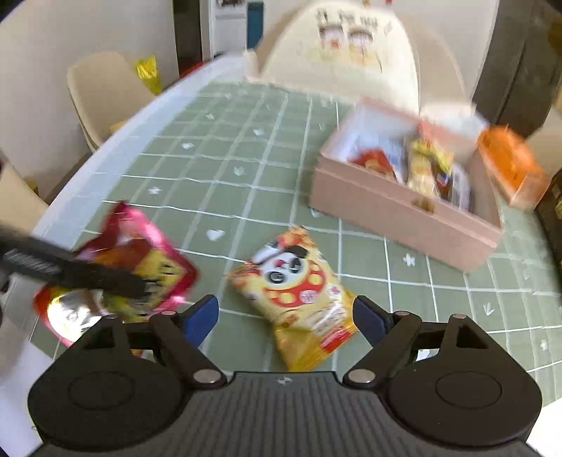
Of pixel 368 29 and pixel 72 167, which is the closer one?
pixel 368 29

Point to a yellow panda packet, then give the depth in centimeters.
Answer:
[298, 291], 18.9 centimeters

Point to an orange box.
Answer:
(509, 165)

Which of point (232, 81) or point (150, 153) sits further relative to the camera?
point (232, 81)

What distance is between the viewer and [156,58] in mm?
2060

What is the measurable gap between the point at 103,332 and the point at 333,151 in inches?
10.02

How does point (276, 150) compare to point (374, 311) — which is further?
point (276, 150)

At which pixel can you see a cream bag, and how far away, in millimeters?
[344,46], 448 millimeters

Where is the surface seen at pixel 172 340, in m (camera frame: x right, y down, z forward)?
(-0.034, 0.031, 0.069)

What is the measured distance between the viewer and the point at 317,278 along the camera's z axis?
0.195 m

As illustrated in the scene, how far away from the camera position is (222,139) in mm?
363

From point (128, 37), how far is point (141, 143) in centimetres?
231.2

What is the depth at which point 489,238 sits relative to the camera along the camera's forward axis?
0.191m

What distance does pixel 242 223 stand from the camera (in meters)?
0.262

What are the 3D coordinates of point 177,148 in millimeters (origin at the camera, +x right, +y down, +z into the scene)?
(-159, -131, 349)

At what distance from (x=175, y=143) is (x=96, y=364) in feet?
1.223

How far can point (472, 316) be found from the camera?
203 millimetres

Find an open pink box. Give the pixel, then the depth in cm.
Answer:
(403, 214), 22.5 cm

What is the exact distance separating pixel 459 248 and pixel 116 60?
141.8 cm

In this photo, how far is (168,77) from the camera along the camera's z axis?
242.8 cm

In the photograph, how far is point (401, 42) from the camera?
16.16 inches
